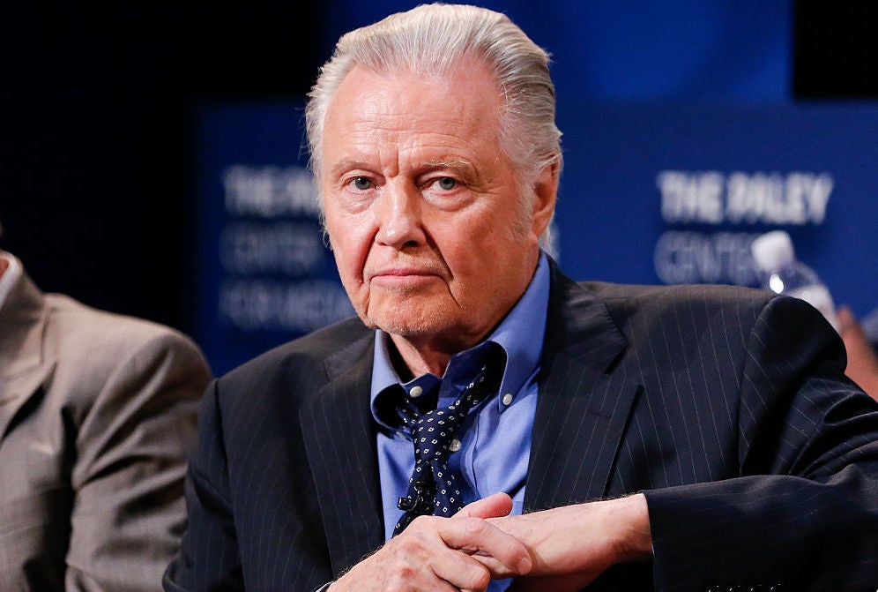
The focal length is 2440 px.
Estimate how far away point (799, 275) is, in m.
6.941
